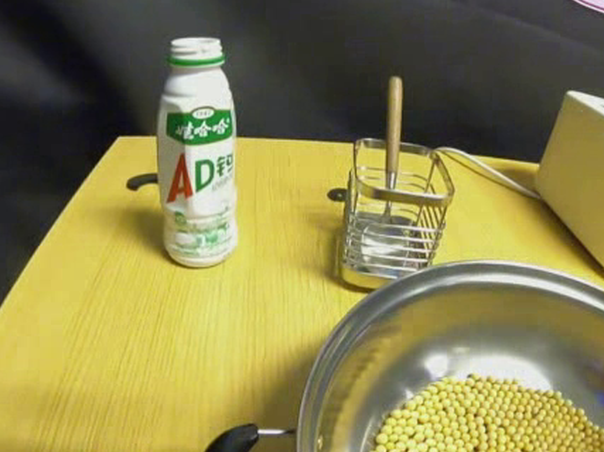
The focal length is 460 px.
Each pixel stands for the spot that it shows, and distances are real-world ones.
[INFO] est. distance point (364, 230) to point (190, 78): 174 millimeters
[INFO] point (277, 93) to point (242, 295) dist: 423 millimeters
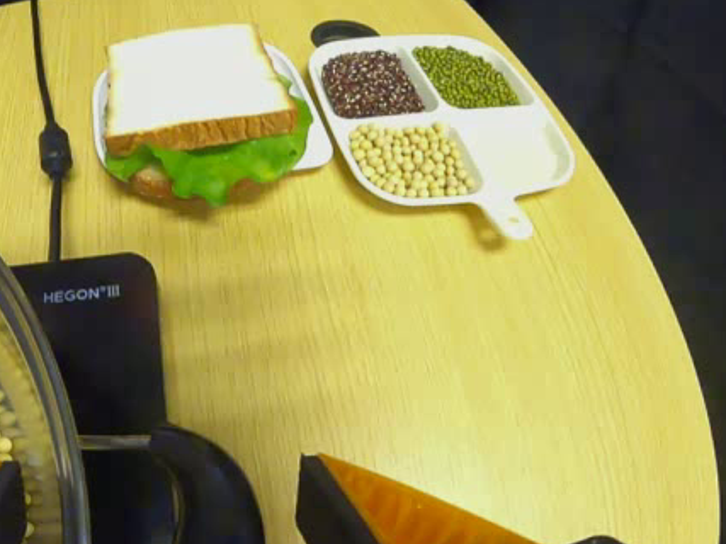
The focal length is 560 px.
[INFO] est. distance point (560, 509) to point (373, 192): 207 millimeters
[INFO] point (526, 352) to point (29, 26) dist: 477 millimeters
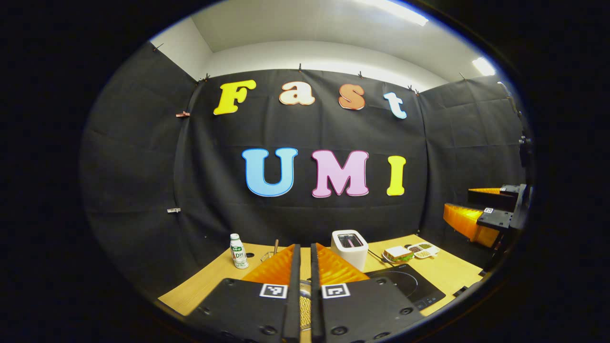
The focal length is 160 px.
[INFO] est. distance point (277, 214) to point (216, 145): 623 millimeters
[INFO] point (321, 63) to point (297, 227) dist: 1398 millimeters
